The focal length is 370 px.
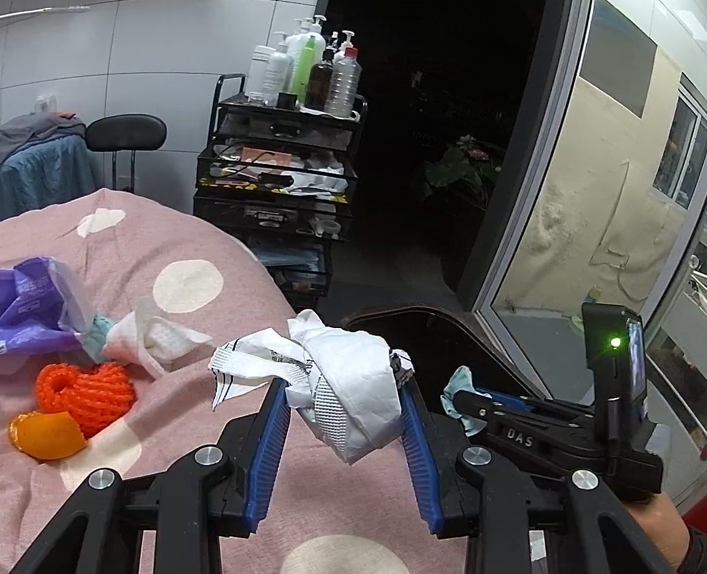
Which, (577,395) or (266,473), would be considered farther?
(577,395)

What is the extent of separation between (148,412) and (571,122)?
1.755 metres

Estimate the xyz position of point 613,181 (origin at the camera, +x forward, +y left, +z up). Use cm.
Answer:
(150.7, -135.5, 55.6)

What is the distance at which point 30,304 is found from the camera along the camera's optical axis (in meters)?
0.201

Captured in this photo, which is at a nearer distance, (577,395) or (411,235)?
(577,395)

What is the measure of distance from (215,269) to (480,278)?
159.1 cm

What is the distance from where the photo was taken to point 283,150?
779 mm

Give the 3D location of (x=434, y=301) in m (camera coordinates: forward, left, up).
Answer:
(1.884, -0.418, -0.074)

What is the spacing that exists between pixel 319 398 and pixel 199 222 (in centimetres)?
38.4

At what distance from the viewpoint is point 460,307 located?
6.156 feet

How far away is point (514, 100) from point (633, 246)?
139.7 centimetres

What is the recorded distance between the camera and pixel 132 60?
96.0cm

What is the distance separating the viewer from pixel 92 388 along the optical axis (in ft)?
0.625

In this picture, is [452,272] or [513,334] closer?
[513,334]

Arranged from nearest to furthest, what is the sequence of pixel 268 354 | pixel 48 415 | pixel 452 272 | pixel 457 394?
pixel 268 354
pixel 48 415
pixel 457 394
pixel 452 272

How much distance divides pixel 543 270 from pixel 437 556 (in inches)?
71.71

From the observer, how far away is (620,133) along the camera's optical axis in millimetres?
1368

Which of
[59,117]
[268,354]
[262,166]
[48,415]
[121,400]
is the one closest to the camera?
[268,354]

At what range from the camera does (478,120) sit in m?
2.674

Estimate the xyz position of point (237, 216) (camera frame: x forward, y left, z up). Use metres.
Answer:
(0.723, 0.238, 0.145)

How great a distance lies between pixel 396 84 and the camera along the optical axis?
2740 millimetres

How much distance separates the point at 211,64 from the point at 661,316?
1.672 m

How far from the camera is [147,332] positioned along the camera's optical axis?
0.235 meters
